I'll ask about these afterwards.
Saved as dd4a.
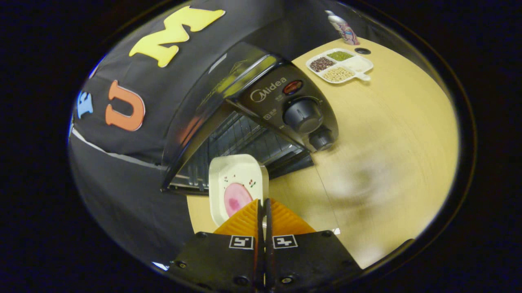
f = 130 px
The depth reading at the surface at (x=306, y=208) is 221mm.
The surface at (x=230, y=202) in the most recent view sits 192mm from the camera.
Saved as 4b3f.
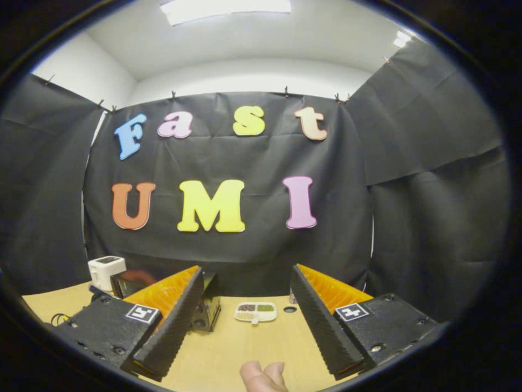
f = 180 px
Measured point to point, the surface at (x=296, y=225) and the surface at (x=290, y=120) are 736mm apart.
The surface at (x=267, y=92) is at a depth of 1087mm.
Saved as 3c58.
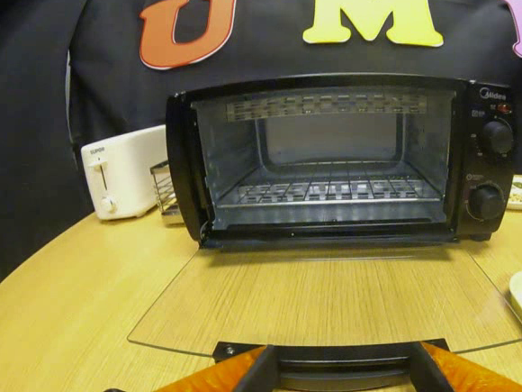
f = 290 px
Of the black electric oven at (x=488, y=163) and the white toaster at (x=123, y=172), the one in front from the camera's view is the black electric oven.
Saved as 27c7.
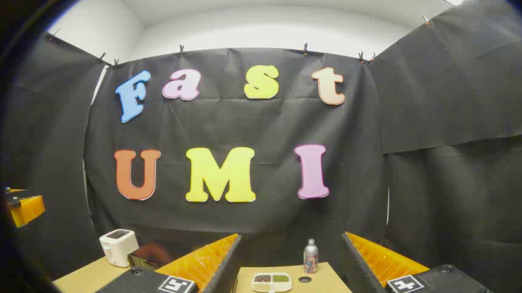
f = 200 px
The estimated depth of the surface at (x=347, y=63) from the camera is 1128mm.
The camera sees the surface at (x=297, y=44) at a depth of 1221mm.
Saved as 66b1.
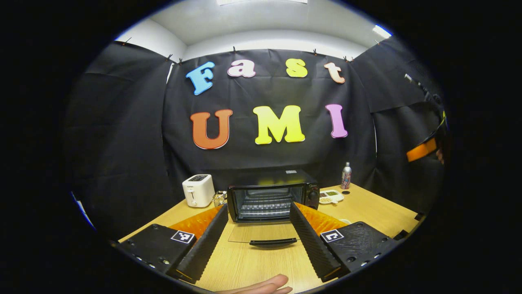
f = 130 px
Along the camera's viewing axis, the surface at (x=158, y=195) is 657mm out.
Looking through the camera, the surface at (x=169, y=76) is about 733mm away.
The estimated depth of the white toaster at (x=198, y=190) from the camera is 523mm.
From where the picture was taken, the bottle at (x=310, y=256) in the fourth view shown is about 714mm away.
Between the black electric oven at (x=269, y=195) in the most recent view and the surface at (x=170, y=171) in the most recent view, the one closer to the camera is the black electric oven at (x=269, y=195) in the most recent view.
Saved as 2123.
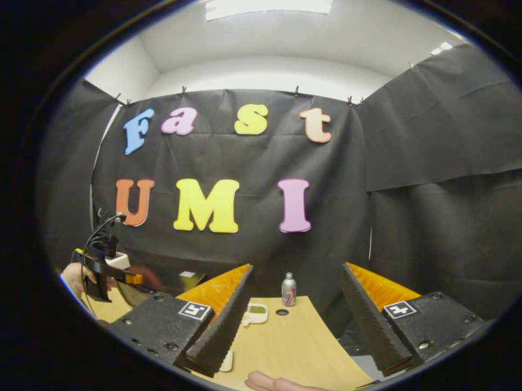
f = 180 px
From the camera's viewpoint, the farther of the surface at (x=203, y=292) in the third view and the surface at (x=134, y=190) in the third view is the surface at (x=134, y=190) in the third view.
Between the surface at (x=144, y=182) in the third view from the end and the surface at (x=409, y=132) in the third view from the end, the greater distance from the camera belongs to the surface at (x=144, y=182) in the third view from the end.
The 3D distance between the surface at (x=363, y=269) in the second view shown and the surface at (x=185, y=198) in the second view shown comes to 1138mm.
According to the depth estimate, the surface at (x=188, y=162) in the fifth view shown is 795mm from the camera.
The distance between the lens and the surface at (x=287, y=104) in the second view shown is 1080mm.
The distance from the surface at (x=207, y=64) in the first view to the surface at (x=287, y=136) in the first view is 426mm.
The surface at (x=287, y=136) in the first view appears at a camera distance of 152mm.
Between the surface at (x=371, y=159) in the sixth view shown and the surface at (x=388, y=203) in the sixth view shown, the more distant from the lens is the surface at (x=371, y=159) in the sixth view shown.
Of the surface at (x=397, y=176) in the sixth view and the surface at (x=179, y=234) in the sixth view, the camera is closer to the surface at (x=397, y=176) in the sixth view.
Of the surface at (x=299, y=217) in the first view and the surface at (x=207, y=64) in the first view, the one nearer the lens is the surface at (x=299, y=217) in the first view.
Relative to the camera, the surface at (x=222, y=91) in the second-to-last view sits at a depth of 816mm.
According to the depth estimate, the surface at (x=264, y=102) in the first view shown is 99mm from the camera.
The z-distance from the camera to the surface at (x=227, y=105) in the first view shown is 96mm.
